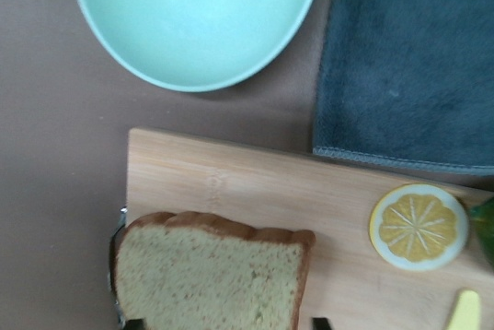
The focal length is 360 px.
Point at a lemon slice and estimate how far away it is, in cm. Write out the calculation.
Pixel: (419, 228)
Opposite edges: (369, 220), (467, 233)
Size in the image = sqrt((467 - 369)**2 + (233 - 220)**2) = 99 px
Physical size ~ 6.0 cm
Depth = focal length * physical size / size in the image = 360 * 6.0 / 99 = 21.8 cm
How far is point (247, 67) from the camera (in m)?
0.188
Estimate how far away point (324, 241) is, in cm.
24.6
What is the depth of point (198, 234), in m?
0.247
